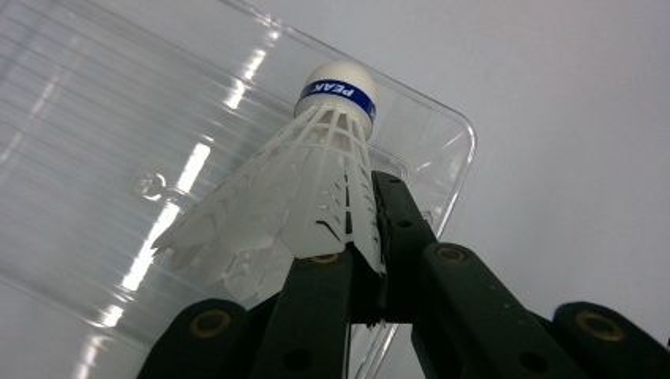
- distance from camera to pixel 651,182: 214 mm
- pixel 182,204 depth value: 185 mm
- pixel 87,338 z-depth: 173 mm
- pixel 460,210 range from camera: 199 mm
